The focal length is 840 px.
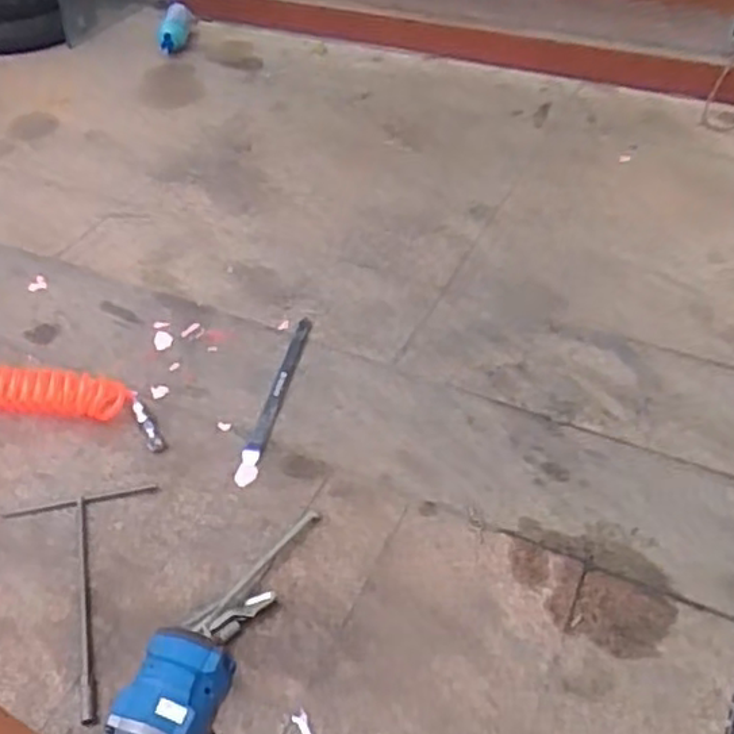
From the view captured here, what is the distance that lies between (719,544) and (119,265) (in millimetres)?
885

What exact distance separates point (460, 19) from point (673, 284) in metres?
0.895

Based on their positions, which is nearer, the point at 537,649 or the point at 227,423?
the point at 537,649

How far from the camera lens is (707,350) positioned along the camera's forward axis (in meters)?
1.223

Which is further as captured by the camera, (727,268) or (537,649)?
(727,268)

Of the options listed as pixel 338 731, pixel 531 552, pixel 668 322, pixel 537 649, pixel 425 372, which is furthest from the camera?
pixel 668 322

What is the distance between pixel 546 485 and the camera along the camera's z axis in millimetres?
1004

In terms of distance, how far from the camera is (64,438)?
99.3cm

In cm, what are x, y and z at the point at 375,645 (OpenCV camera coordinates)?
(0.7, 27.5, 82.5)

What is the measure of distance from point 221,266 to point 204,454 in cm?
37.2

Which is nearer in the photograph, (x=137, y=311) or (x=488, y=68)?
(x=137, y=311)

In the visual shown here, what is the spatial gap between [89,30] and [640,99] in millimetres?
1098

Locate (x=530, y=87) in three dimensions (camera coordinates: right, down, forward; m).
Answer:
(0.332, -0.577, 1.817)

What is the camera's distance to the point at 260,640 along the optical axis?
818 millimetres

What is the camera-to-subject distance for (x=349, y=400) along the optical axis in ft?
3.532

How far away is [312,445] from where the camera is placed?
3.333 feet

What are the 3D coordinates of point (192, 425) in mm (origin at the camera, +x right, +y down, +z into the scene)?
(-218, 72, 1029)

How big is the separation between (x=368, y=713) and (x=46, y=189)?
3.321 ft

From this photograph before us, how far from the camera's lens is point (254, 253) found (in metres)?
1.304

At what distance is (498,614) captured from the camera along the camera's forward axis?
86.2 cm

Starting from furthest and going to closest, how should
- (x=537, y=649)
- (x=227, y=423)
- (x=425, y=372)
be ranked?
(x=425, y=372) > (x=227, y=423) > (x=537, y=649)

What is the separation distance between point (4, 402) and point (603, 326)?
0.835 m

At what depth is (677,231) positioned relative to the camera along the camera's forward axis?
1487 millimetres
